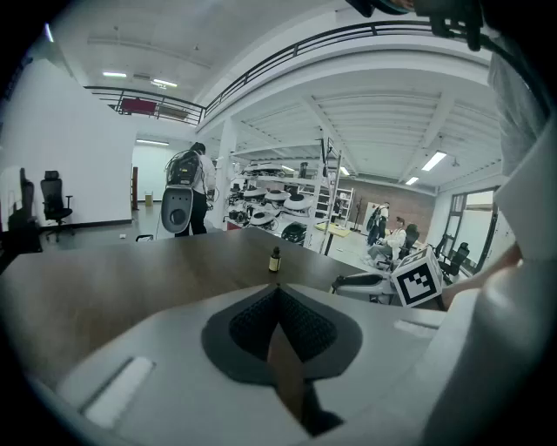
What's the camera depth reading for the bottle at column 273, row 260 in cm? Round it. Say it as you would aloud.
Thirty-eight centimetres

Identify whichever of the spot at pixel column 213, row 152 and the spot at pixel column 336, row 179 lies farther from the camera.
The spot at pixel column 213, row 152

How far away from the viewer does the spot at pixel column 359, row 181 sit in cm? Round it. Say it as you would aloud.
Four hundred eighty-six centimetres

At what distance from the camera does the spot at pixel column 390, row 177 appear in cm? Round it. Say it as you would aloud.
Four hundred sixteen centimetres

Tell me how far into the scene the spot at pixel column 384, row 147 sits, measured from the camera. (in cm) Round it. Say it as you would aloud.
Two hundred forty-seven centimetres

Please estimate how far the bottle at column 273, row 260 lies from the spot at pixel column 359, row 181. (in cm) Round it. Say it as you would aloud.
Five hundred ninety-three centimetres

